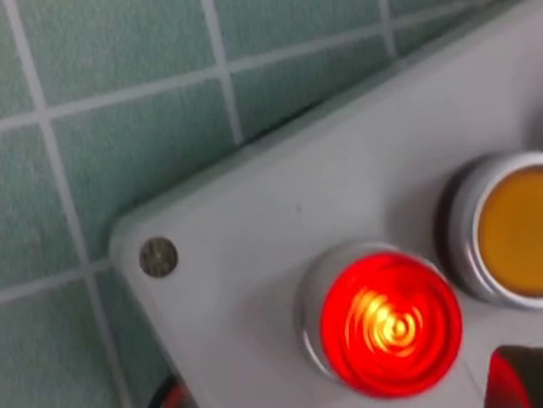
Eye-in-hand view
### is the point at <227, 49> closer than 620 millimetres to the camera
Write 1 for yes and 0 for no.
1

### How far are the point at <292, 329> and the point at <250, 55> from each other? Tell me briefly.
approx 100 millimetres

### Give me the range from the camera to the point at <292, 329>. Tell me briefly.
179 millimetres from the camera.

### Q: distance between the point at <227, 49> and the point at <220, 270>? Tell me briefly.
94 millimetres or so.

